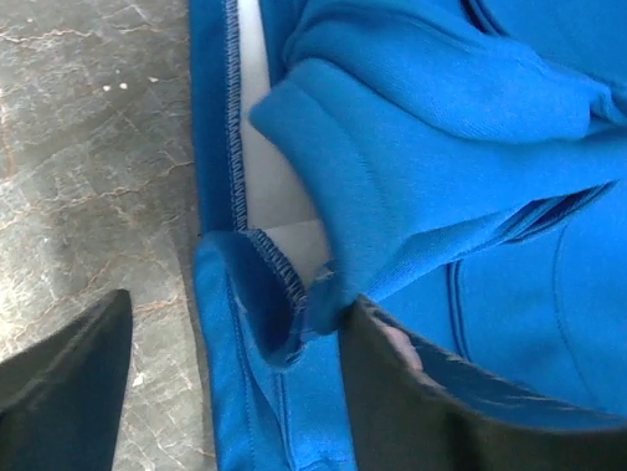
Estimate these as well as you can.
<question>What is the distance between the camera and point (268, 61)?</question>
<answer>about 9.8in</answer>
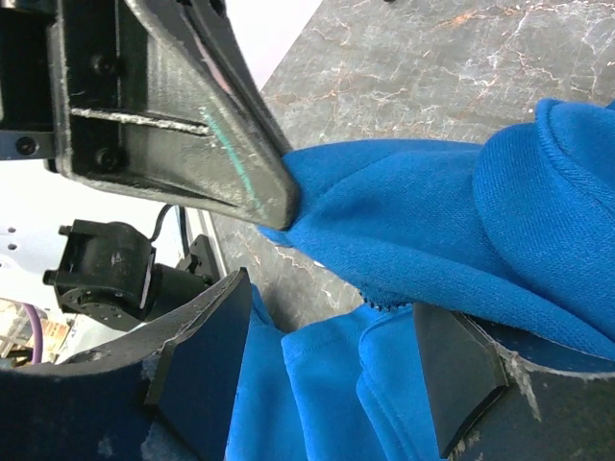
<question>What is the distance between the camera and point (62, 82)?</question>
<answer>about 5.2in</answer>
